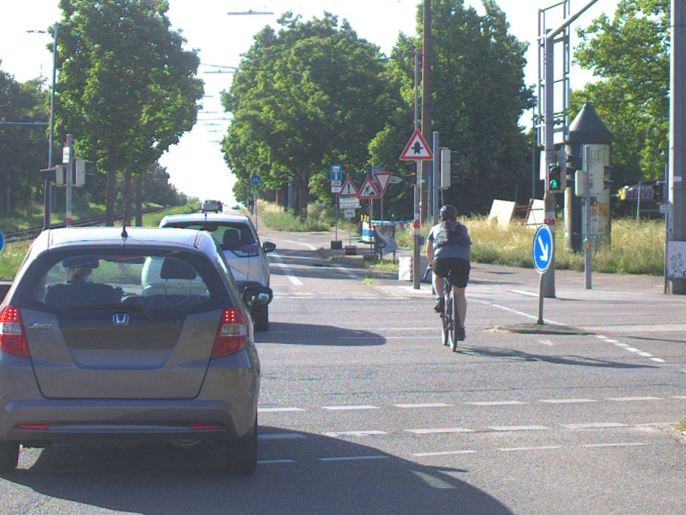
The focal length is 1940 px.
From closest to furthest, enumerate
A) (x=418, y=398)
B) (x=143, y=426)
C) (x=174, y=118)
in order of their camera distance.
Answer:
(x=143, y=426) < (x=418, y=398) < (x=174, y=118)

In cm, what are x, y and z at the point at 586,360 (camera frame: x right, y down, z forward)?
(280, 118, 2238)

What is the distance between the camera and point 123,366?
1107 centimetres

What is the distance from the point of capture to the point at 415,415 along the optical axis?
16.3m

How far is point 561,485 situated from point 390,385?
22.5 feet

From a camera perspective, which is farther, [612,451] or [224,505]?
[612,451]

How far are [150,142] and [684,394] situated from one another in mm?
49595

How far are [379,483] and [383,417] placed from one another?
3838 millimetres

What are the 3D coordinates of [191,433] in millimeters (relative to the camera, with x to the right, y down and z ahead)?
(-857, 988, 10975)

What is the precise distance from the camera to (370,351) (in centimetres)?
2337

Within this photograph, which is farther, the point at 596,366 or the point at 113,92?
the point at 113,92

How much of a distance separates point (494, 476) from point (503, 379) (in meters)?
7.53

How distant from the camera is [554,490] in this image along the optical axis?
1199 centimetres

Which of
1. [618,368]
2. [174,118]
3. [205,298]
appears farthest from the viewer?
[174,118]

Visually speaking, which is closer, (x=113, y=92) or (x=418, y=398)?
(x=418, y=398)

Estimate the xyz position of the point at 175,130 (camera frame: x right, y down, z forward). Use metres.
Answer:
(-6.49, -4.86, 74.94)

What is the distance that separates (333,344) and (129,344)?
1354cm

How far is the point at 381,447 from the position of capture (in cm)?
1401

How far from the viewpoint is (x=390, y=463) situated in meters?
13.1

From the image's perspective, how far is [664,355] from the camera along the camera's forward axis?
23.2 m

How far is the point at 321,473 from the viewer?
12.6 m

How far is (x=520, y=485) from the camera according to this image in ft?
40.3

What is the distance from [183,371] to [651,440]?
16.5 ft
